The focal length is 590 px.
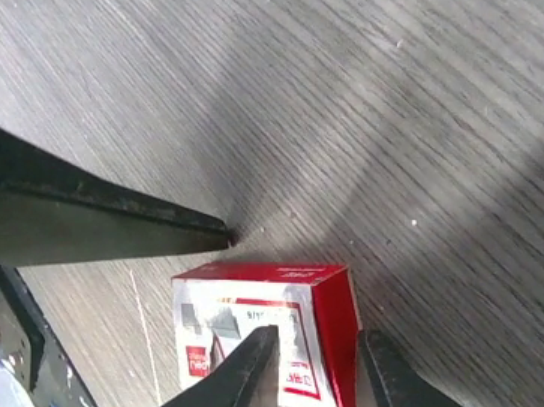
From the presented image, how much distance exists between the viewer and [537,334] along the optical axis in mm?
111

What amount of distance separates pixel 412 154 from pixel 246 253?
2.90 inches

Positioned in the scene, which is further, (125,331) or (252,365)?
(125,331)

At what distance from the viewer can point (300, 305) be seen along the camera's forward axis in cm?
14.4

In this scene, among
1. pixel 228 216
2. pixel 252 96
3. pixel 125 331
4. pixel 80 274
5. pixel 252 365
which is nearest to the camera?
pixel 252 365

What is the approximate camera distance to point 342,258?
15.0 cm

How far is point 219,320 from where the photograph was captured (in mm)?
173

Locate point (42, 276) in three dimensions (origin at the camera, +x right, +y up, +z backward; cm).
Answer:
(-13.3, -4.3, -35.3)

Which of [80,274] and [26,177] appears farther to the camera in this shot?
[80,274]

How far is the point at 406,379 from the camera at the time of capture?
3.93 inches

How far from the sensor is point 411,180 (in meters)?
0.127

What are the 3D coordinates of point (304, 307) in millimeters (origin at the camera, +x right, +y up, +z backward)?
(8, -26, -143)

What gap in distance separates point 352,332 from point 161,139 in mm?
100

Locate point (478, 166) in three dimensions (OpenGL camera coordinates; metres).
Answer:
(0.041, 0.007, -0.114)

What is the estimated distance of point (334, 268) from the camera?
0.149 metres

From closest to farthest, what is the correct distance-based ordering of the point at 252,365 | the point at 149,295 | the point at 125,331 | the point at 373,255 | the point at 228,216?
the point at 252,365 < the point at 373,255 < the point at 228,216 < the point at 149,295 < the point at 125,331

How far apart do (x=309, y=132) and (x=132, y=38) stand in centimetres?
8.7

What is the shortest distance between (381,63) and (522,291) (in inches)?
2.20

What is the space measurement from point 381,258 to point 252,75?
0.199ft

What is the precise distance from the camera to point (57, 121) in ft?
0.899

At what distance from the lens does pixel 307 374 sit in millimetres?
147

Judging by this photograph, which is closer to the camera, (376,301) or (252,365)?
(252,365)

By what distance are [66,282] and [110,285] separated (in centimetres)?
5.8
